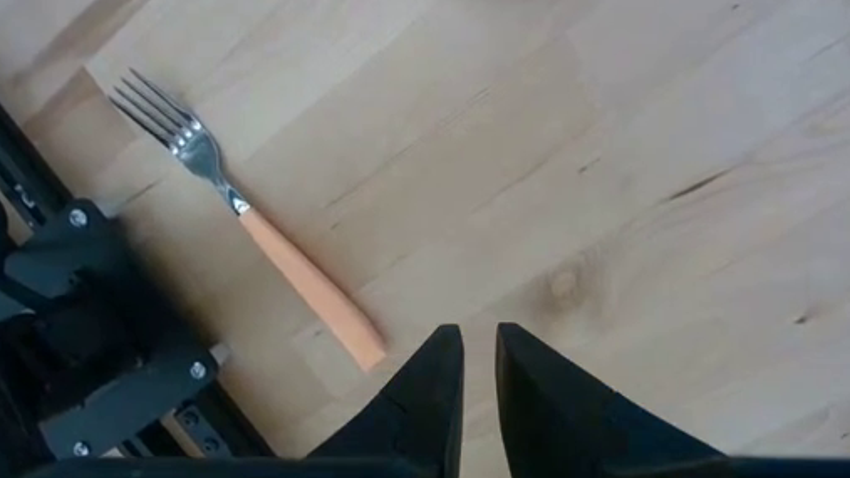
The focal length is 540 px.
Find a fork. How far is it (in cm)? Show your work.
Pixel: (166, 119)
Edge pixels: (126, 79), (382, 353)
Size in the image = sqrt((382 - 126)^2 + (353 - 79)^2) = 375 px
Actual size: about 20.3 cm
Depth = focal length * actual size / size in the image = 540 * 20.3 / 375 = 29.2 cm
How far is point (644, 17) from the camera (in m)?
0.25
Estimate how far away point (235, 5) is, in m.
0.27
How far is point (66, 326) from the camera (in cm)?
27.5
